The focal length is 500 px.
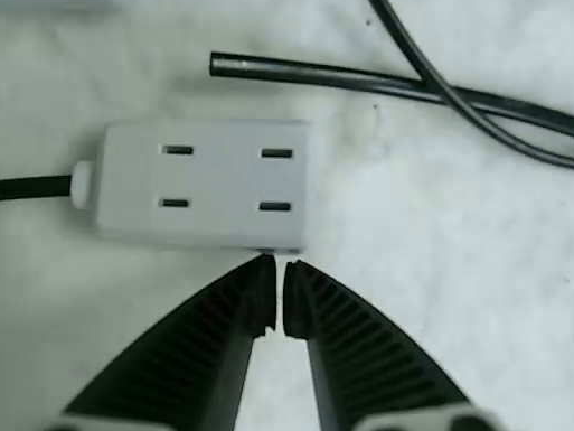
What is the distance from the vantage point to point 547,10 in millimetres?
124

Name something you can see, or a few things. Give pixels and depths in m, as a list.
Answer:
- socket block [206,195]: 0.125 m

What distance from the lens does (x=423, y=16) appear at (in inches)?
4.93

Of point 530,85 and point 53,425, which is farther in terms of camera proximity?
point 530,85

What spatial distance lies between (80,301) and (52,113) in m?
0.05

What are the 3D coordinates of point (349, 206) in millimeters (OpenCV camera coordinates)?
(17, -2, 133)

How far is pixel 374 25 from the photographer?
12.6 cm

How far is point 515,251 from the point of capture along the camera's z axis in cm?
13.4

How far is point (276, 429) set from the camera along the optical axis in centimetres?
14.3

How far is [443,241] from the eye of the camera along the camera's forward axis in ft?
0.44

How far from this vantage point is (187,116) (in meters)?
0.13

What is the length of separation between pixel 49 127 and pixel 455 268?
11.3cm

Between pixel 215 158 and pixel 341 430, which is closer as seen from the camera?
pixel 341 430

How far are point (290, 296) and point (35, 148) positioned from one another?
2.99 inches

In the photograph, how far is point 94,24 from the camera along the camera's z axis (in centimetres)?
12.9

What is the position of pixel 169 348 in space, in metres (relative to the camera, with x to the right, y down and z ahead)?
(-0.023, 0.026, 0.099)

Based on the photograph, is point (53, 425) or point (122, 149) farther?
point (122, 149)

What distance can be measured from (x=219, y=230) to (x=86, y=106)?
4.7cm
